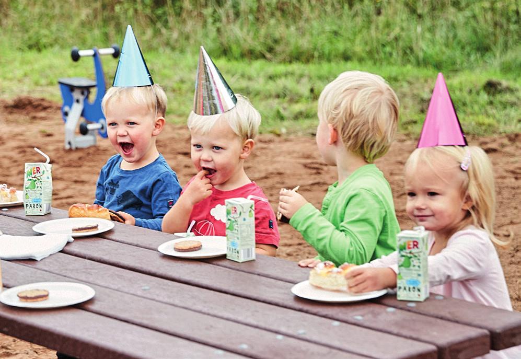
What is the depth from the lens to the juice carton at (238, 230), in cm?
261.5
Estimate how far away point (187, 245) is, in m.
2.71
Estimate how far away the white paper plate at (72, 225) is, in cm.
311.3
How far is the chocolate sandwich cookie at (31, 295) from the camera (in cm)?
224.0
